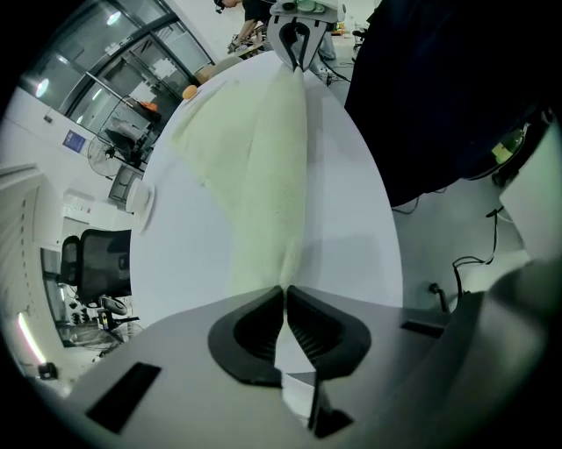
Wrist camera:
- Between the spot at (365, 151) and the spot at (312, 221), how far is it? [cm] Roughly is fine.
= 11
- Given 5 cm, is the spot at (362, 267) nearer the camera than that? Answer yes or no.
= No.
- The spot at (229, 151) and the spot at (367, 270): distance? [cm] Roughly is fine.
= 25
- How far back from the lens is the spot at (365, 151)? [cm] Roughly is fine.
= 13
- How far is the spot at (229, 151) from me, looking through this camera? [cm] Roughly is fine.
= 19
- Work out how far the spot at (367, 270) is from the camera's viewpoint. [cm] Roughly is fine.
= 11
- I'd like the distance from the camera to the spot at (374, 172). [cm] Roughly is fine.
= 13
